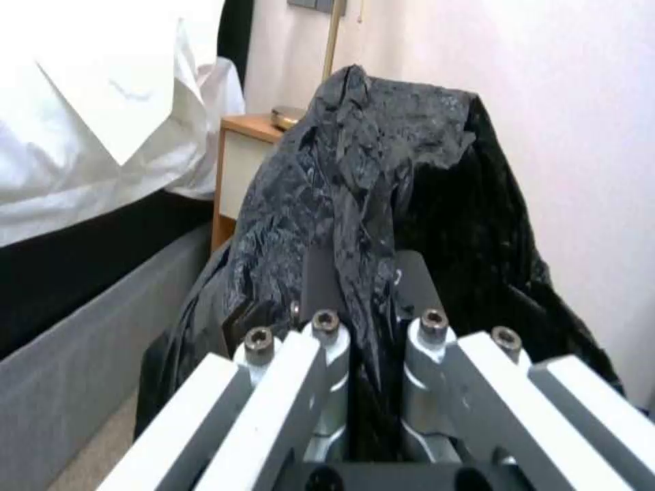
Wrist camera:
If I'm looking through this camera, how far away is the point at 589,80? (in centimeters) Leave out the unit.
83.1
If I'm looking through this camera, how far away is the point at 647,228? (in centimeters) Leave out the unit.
87.3
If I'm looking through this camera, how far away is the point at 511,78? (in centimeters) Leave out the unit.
86.8
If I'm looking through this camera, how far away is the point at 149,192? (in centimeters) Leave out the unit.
54.6
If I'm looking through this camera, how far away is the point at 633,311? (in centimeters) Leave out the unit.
92.5
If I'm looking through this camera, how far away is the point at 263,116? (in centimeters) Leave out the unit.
83.2
